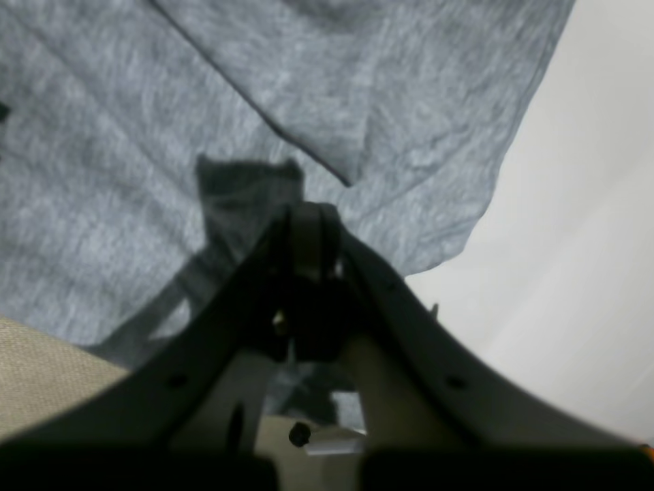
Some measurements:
Q1. What is the depth value of point (x=469, y=305), in inches? Just the number.
A1. 8.5

Q2. Estimate the distance between the camera and point (x=270, y=108). [inches] Just the number.
A2. 5.5

Q3. In this picture, how far from the camera is point (x=628, y=106), in inches? Just the number.
A3. 7.7

Q4. What distance separates point (x=535, y=385) from the camera, in inches? Just the number.
A4. 10.3

Q5. Report the depth value at point (x=145, y=303). [inches] Just the number.
A5. 6.3

Q6. What distance is point (x=17, y=188) from the camera at, in inches? Just the number.
A6. 5.1

Q7. What's the camera depth reading for point (x=484, y=243), in inches? Just the number.
A7. 8.0

Q8. How far off is point (x=484, y=243) from point (x=17, y=188), in inches? Just the number.
A8. 8.2

